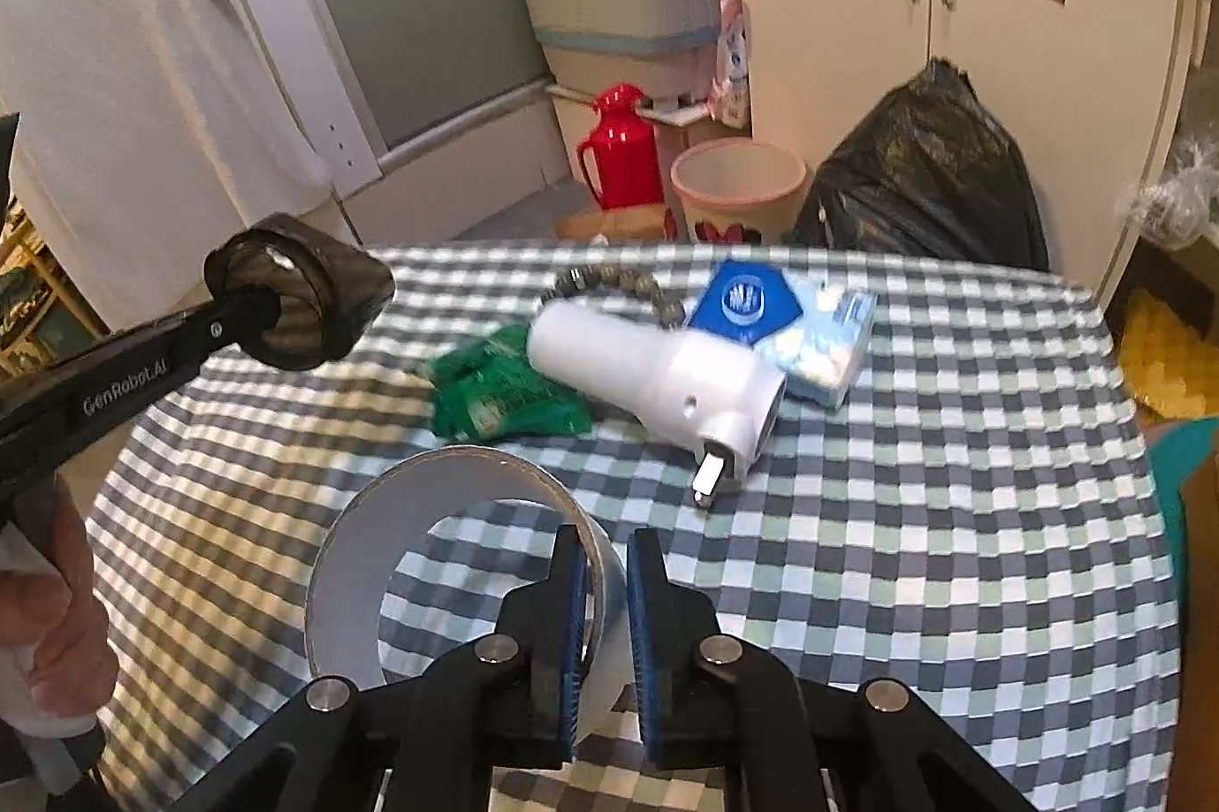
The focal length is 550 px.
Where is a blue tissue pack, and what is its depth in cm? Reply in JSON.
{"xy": [782, 322], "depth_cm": 21.5}
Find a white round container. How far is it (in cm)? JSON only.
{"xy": [340, 560], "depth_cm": 13.6}
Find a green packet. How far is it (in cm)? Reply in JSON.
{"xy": [499, 401], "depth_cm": 21.7}
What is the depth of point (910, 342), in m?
0.217
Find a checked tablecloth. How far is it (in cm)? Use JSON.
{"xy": [915, 560], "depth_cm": 15.9}
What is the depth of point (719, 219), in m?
0.849
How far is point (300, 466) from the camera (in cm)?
24.2
